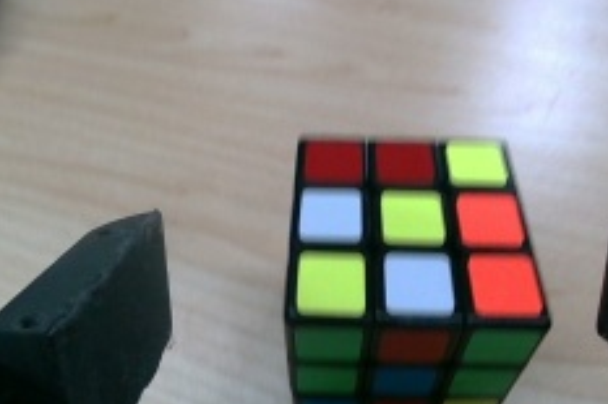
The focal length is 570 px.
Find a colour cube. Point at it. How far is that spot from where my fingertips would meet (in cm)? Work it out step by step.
Where the fingertips would meet: at (382, 241), depth ≈ 11.2 cm
Colour cube: at (418, 319), depth ≈ 11.7 cm
Ahead = object depth - fingertip depth = 11.7 - 11.2 = 0.5 cm
Right of the fingertips ≈ 0.8 cm
Down from the fingertips ≈ 1.7 cm
Distance = √(ahead² + right² + down²) = √(0.5² + 0.8² + 1.7²) = 1.9 cm
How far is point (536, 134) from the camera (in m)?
0.241
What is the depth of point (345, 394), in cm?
14.4
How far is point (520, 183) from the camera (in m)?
0.221
